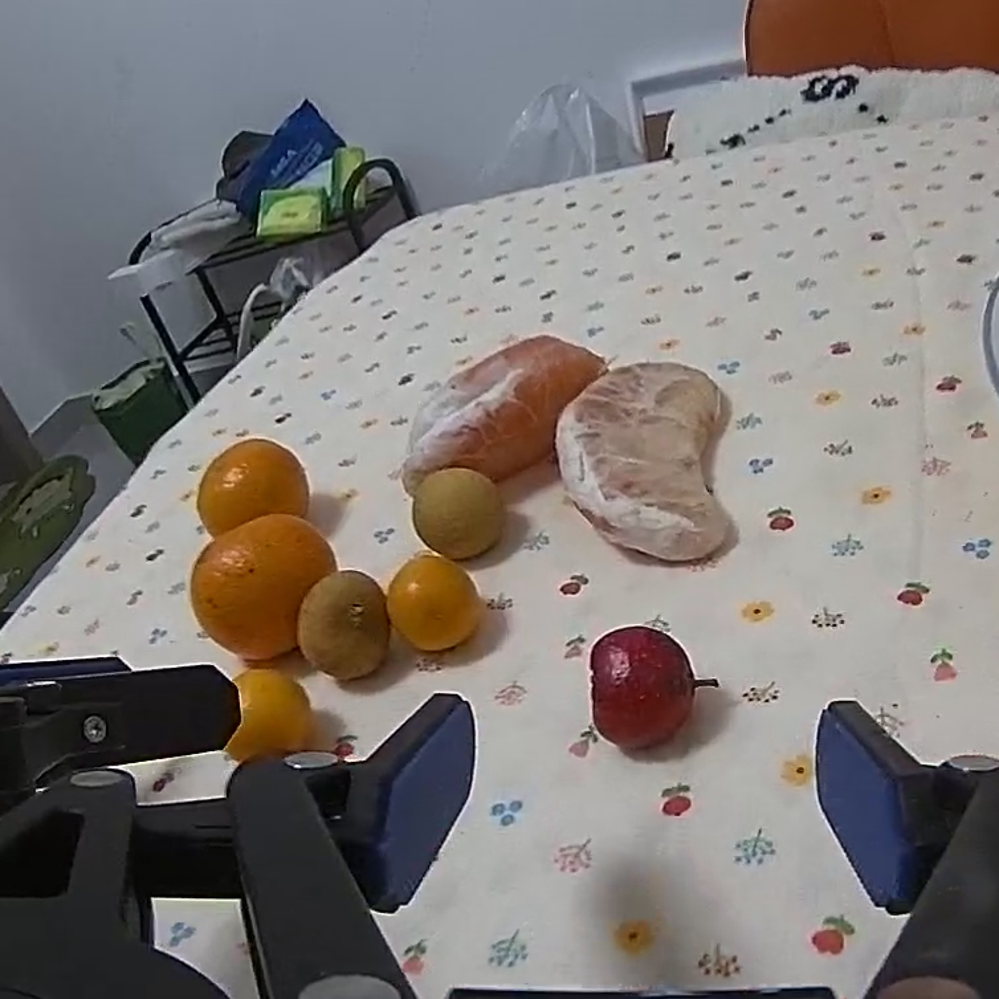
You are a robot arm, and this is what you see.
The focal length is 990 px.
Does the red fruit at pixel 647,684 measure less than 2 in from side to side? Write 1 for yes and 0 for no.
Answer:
1
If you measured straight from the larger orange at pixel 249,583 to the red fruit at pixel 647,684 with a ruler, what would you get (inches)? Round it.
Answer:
5
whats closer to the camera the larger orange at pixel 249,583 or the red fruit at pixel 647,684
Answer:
red fruit
